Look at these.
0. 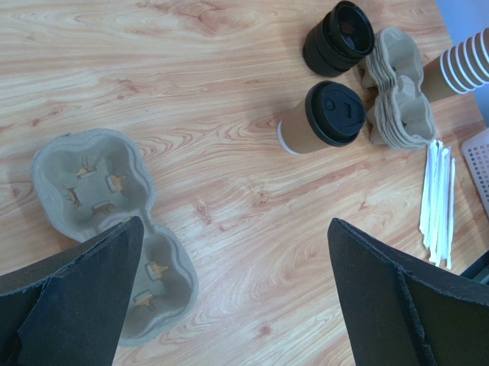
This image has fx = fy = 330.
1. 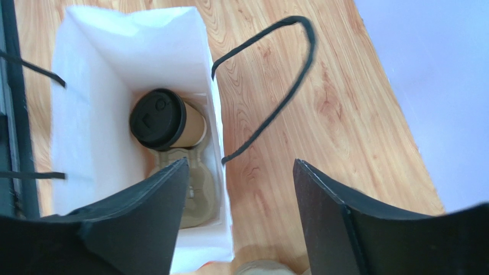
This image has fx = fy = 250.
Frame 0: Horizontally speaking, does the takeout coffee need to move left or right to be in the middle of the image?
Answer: Left.
